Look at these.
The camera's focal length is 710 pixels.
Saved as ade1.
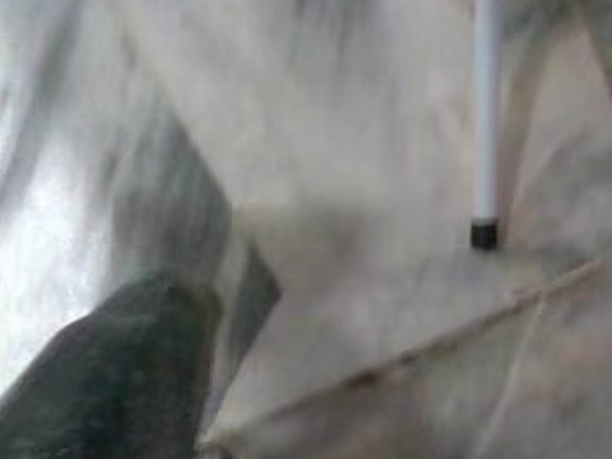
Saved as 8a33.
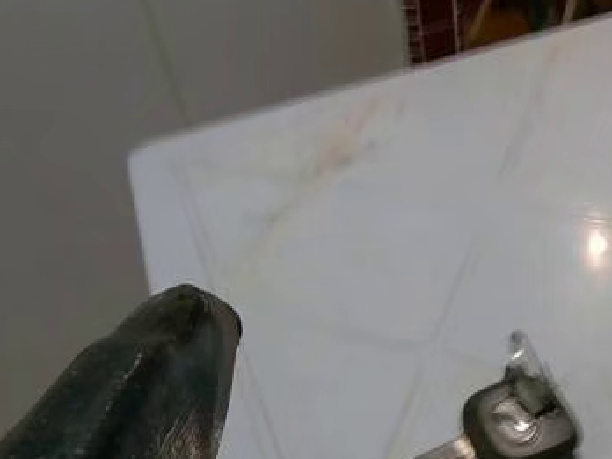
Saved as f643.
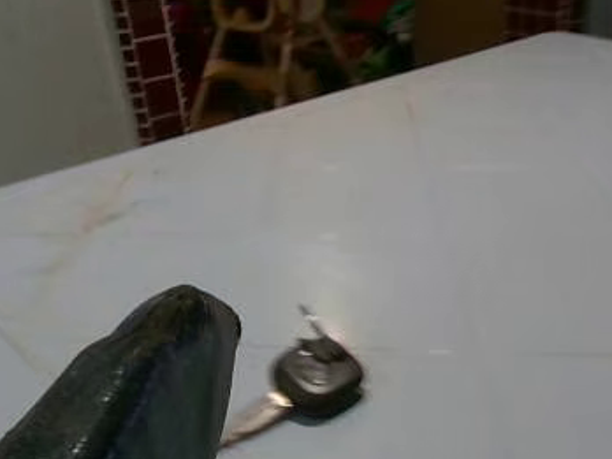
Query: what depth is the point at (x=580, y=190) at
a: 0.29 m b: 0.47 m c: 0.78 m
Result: b
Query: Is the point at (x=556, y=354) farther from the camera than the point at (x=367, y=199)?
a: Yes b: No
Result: b
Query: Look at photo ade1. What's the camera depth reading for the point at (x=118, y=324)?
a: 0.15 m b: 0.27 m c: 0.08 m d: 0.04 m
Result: c
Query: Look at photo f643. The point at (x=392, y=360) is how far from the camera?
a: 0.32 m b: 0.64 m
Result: a
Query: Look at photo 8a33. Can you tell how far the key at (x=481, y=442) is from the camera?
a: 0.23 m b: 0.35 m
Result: a
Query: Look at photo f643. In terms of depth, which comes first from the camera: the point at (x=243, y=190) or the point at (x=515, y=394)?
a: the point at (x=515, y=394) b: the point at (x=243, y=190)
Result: a
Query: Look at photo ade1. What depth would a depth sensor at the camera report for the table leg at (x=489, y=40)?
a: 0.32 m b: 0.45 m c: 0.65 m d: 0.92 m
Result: c
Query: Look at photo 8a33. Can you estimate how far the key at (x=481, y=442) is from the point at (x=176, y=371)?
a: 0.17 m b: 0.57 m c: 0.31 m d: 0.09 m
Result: a
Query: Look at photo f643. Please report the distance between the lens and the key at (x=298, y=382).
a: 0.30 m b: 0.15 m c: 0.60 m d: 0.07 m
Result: a
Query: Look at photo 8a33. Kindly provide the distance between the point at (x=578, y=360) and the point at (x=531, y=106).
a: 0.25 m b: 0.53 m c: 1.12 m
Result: a
